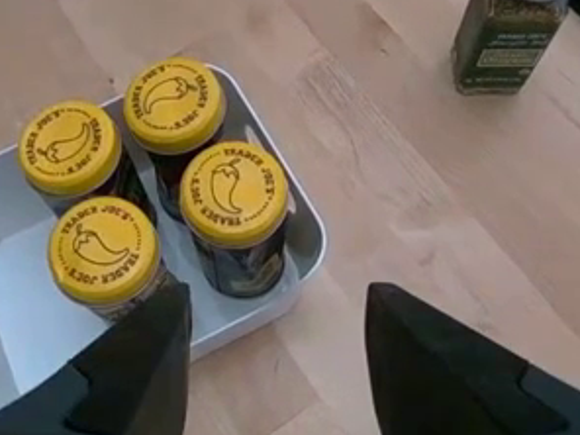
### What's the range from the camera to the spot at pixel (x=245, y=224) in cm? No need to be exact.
28

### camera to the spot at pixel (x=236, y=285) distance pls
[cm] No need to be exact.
35

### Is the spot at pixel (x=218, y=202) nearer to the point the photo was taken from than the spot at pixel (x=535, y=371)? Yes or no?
no

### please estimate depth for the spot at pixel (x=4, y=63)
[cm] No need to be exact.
44

